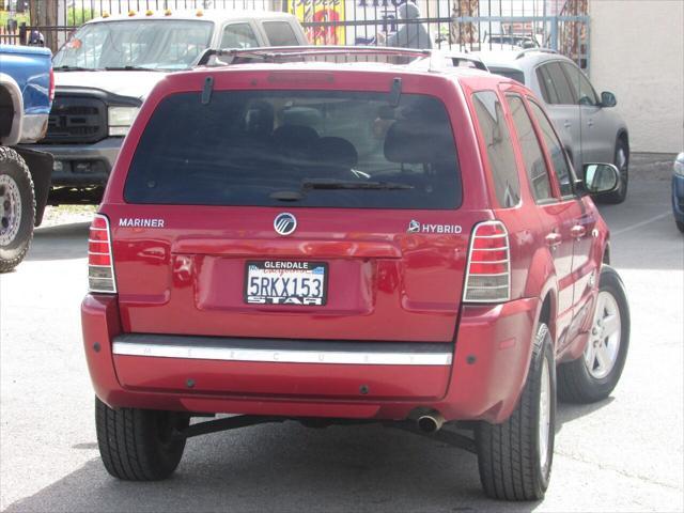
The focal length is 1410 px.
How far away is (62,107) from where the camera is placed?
1450cm

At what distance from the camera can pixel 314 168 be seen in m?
5.39

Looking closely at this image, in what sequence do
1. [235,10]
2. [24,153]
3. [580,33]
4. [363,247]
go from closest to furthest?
[363,247] < [24,153] < [235,10] < [580,33]

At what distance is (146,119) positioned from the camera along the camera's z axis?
557 cm

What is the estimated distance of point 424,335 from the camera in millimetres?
5238

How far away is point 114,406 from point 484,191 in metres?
1.70

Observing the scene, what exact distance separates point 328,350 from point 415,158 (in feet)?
2.60

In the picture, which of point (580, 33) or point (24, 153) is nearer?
point (24, 153)

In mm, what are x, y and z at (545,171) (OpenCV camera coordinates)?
(945, -394, 6523)

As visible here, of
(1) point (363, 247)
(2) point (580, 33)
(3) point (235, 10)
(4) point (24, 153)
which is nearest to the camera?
(1) point (363, 247)

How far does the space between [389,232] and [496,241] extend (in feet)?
1.33

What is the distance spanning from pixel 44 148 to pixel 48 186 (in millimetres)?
1542

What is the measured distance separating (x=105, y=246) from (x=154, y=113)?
559 millimetres

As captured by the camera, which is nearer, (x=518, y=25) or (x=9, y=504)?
(x=9, y=504)

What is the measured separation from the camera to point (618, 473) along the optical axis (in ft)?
20.5

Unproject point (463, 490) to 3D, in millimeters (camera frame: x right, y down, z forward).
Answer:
(514, 990, 5961)

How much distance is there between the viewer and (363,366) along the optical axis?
519cm

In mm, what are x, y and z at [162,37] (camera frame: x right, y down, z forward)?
(-1992, -2432, 15648)

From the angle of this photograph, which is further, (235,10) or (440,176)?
(235,10)

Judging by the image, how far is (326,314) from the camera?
17.2 ft

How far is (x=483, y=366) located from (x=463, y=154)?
0.80 meters

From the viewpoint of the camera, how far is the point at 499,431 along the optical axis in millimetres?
5594

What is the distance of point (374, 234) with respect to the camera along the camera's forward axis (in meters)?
5.23
